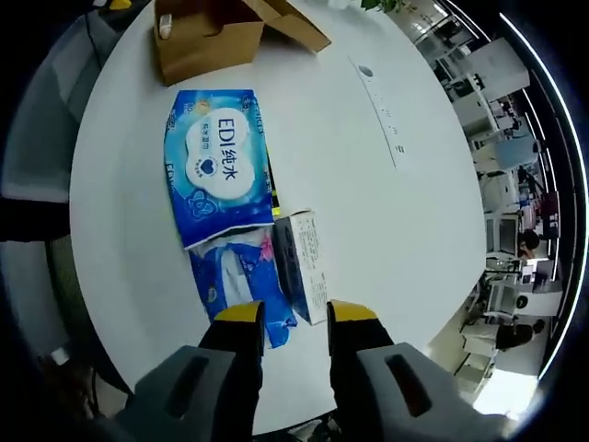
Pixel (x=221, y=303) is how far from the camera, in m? Approximately 0.160 m.
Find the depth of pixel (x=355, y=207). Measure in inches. 11.2 in.
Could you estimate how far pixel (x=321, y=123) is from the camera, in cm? Depth: 27.9 cm.
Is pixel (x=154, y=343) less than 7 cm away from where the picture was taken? Nope.
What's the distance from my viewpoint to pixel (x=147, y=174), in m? It's roughly 0.191 m from the lens.
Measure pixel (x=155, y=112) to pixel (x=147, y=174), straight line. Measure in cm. 9.7 cm
